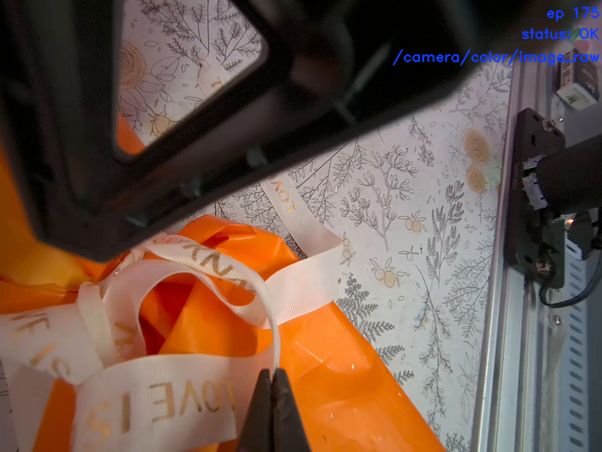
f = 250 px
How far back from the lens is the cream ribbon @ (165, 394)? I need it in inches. Roughly 2.6 in.
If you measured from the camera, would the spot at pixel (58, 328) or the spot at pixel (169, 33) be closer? The spot at pixel (58, 328).
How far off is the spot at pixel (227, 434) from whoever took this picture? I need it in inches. Roughly 3.0 in.
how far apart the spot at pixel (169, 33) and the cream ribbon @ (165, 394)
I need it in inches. Roughly 9.4 in.
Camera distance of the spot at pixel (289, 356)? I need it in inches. Roughly 4.7 in.
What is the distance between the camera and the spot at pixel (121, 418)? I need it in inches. Roughly 2.4 in.
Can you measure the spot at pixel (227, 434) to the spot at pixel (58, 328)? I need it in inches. Roughly 2.4 in.
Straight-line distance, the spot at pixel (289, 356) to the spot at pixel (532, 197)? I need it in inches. Roughly 12.8 in.
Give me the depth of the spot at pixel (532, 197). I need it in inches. Roughly 12.0 in.
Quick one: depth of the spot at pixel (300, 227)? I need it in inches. Roughly 7.9 in.
